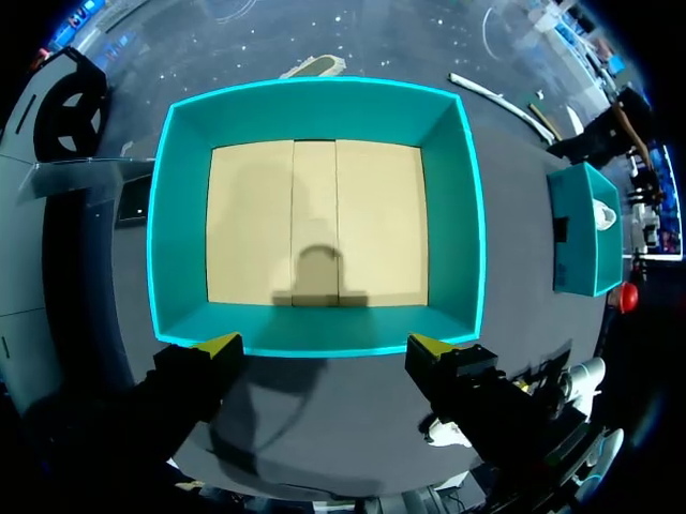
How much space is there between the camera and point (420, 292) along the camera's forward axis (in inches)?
13.42

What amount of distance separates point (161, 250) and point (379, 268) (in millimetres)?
301

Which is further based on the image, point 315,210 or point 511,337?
point 511,337

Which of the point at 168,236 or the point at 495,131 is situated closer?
the point at 168,236

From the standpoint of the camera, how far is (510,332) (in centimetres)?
35.8

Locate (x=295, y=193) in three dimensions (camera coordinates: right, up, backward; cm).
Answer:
(-5.7, 9.3, -33.0)

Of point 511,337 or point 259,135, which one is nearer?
point 259,135

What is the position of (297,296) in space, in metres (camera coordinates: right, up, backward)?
(-0.053, -0.061, -0.330)

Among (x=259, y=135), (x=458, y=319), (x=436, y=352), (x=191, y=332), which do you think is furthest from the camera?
(x=259, y=135)

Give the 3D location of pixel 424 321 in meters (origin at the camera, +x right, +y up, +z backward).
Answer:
(0.117, -0.085, -0.265)

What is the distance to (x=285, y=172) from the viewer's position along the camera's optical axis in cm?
32.6

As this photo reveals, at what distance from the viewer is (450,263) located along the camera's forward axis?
0.273 meters

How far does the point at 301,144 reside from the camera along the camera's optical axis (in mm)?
328

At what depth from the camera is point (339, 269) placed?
33.3 cm

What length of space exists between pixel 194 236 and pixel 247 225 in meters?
0.084

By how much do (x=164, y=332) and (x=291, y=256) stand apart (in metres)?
0.208

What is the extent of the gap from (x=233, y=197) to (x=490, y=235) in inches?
17.90

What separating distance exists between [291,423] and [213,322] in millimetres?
264

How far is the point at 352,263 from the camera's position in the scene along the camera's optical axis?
1.096 ft

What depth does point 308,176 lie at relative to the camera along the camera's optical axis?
0.330m

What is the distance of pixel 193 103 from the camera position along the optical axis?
19.6 cm

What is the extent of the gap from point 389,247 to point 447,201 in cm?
11.2

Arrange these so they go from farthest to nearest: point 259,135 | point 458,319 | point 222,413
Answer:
point 222,413, point 259,135, point 458,319
